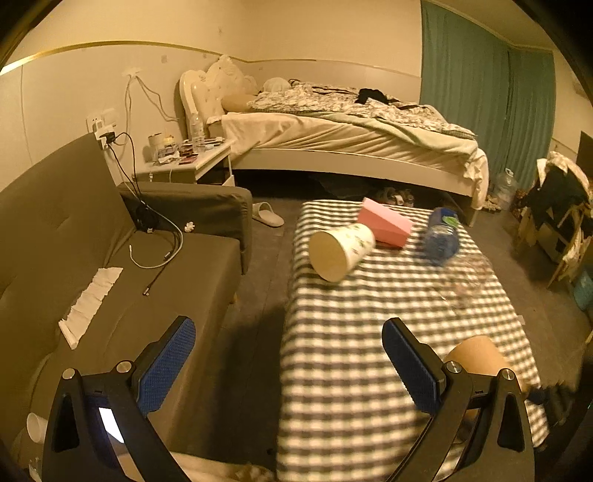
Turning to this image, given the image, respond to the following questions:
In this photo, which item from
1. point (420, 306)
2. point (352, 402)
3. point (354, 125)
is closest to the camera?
point (352, 402)

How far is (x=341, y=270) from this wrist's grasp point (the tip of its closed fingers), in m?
0.169

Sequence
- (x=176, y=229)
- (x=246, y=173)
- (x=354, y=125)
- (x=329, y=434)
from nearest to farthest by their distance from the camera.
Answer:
(x=329, y=434) → (x=176, y=229) → (x=354, y=125) → (x=246, y=173)

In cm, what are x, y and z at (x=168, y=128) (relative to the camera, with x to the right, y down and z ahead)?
(-70.7, -74.5, 107.0)

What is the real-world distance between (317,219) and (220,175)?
1.025 meters

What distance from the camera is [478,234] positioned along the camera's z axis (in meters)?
1.296

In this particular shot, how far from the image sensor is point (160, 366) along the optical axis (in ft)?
0.243

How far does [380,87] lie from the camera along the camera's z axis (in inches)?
77.69

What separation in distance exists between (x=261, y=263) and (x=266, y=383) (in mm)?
566

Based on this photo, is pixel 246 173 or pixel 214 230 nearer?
pixel 214 230

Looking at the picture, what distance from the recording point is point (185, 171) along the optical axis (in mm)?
848

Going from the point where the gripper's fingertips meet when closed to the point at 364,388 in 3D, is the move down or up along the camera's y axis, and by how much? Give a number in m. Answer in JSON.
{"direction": "down", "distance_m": 0.105}

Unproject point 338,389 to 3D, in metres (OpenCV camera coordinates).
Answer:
(0.052, 0.138, 0.200)

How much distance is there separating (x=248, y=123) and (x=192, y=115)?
1.419ft

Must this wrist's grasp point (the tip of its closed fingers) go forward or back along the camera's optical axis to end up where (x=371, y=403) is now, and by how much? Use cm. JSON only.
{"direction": "forward", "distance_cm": 5.5}

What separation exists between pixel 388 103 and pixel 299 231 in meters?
1.984

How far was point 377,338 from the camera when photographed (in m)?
0.243

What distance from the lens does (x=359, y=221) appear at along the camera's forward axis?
1.189ft

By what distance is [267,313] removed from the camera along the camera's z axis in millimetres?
882

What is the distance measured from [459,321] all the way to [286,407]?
261 millimetres

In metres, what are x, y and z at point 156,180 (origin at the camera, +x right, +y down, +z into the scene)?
(-0.597, -0.336, 0.878)

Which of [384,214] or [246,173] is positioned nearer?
[384,214]

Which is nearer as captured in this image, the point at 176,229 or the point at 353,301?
the point at 353,301

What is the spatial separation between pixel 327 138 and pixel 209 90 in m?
0.878

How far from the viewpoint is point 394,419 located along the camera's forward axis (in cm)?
16.7

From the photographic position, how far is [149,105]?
0.843 meters

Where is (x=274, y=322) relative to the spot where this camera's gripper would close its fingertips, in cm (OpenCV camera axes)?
(-5.4, 22.7, 72.5)
